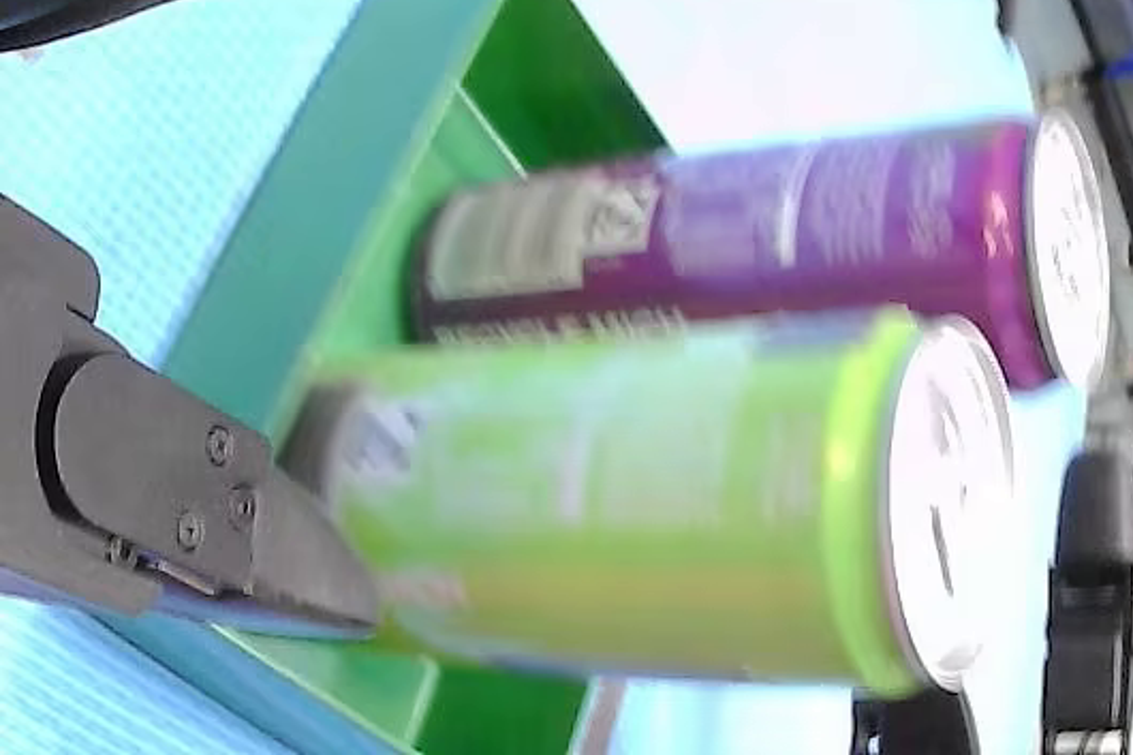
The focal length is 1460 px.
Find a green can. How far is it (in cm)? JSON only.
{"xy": [742, 499], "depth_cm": 19.1}
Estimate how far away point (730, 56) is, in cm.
45.9
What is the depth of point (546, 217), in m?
0.30
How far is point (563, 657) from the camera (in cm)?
21.7
